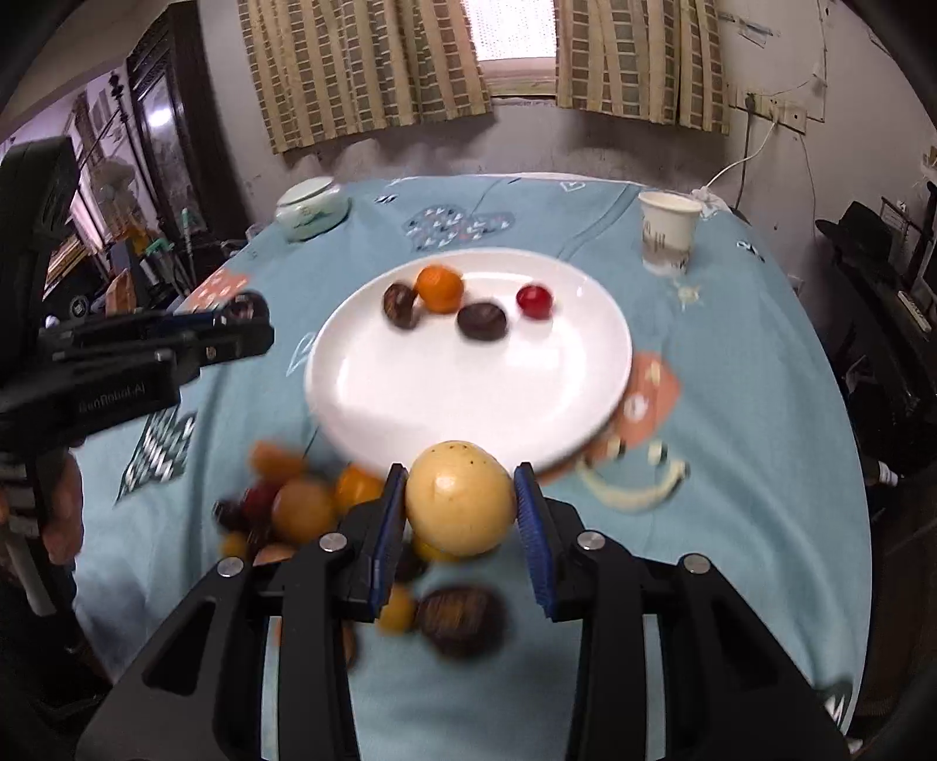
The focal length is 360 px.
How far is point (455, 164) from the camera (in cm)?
103.7
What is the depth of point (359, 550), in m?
0.075
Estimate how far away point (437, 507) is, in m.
0.100
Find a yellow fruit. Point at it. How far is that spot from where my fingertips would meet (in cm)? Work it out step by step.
Where the fingertips would meet: pixel (466, 481), depth: about 12.9 cm
Yellow fruit: pixel (460, 507), depth: about 9.9 cm
Forward = object depth - fingertip depth = 9.9 - 12.9 = -3.0 cm
Right of the fingertips: about -0.2 cm
Down from the fingertips: about -0.1 cm
Straight-line distance = sqrt(forward^2 + right^2 + down^2) = sqrt((-3.0)^2 + (-0.2)^2 + (-0.1)^2) = 3.0 cm
